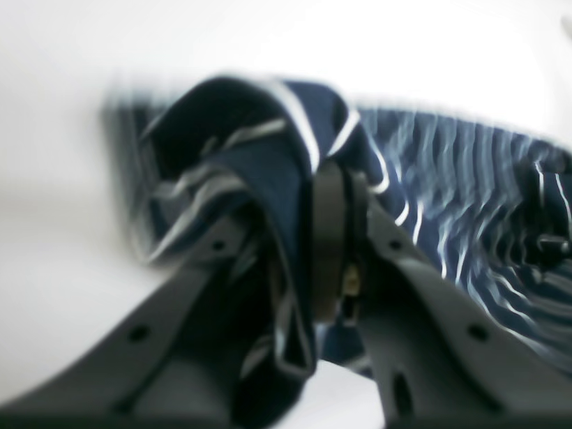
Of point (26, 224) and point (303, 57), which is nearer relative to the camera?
point (26, 224)

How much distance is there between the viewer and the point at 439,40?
0.471 m

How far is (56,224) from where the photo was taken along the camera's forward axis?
0.264m

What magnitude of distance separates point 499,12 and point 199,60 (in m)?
0.480

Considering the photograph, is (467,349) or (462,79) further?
(462,79)

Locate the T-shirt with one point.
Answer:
(486,184)

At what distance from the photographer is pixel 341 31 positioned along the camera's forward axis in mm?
418

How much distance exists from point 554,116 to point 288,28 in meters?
0.388

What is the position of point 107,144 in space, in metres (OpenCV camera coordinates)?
(-0.132, -0.052, 0.292)

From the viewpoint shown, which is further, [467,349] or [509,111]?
[509,111]

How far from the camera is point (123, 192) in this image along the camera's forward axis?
282 mm

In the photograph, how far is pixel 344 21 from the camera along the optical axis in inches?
16.74

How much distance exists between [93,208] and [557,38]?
0.710m

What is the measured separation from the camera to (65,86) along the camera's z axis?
0.297 meters

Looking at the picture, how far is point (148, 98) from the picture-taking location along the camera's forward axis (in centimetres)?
31.4

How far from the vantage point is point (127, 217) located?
0.276 metres

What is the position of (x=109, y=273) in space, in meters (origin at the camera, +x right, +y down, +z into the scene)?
(-0.118, 0.039, 0.264)

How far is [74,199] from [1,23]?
6.01 inches
